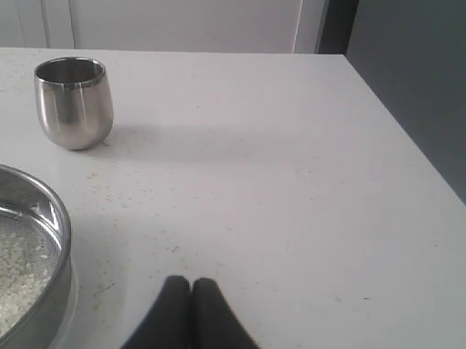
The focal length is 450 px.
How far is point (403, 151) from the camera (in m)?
0.472
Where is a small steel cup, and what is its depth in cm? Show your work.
Position in the image: (71, 85)
Edges: (69, 57), (79, 149)
Span in pixels = sqrt((79 - 69)^2 + (149 - 57)^2) = 93 px
Actual span: about 9.6 cm
Distance = focal length * actual span / span in pixels = 450 * 9.6 / 93 = 46.5 cm
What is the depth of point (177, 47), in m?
0.915
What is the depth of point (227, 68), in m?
0.645
